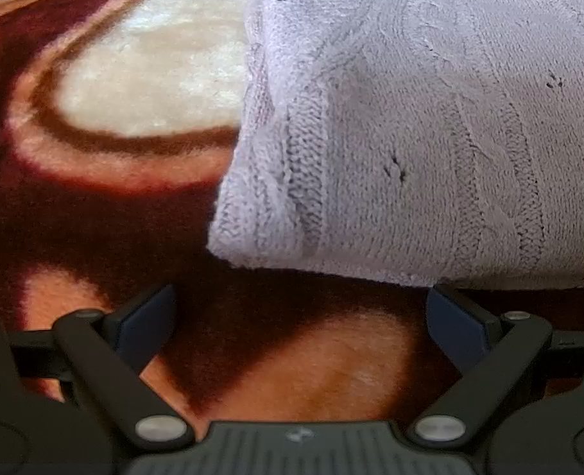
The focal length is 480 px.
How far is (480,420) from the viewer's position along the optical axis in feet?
0.22

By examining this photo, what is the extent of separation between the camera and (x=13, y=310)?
15.3 centimetres

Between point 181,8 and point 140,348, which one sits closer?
point 140,348

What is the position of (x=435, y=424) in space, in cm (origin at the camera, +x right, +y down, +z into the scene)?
(2.1, 2.9, 6.6)

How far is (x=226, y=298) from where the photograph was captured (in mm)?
160

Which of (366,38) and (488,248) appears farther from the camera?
(366,38)

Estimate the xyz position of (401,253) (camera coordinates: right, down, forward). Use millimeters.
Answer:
(31, 5, 135)

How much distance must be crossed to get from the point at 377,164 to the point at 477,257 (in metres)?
0.04

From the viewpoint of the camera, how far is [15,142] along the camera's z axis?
0.638ft

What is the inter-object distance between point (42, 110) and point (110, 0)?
0.411ft

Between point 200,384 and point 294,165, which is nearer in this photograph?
point 294,165

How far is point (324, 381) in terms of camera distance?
0.484 ft

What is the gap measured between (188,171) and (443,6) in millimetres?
136

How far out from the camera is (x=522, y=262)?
0.14 m

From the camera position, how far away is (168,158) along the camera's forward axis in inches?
7.57

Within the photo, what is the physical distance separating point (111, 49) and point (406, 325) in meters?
0.21

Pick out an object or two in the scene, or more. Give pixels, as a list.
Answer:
- lilac cable-knit sweater (480,120)

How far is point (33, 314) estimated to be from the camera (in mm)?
152
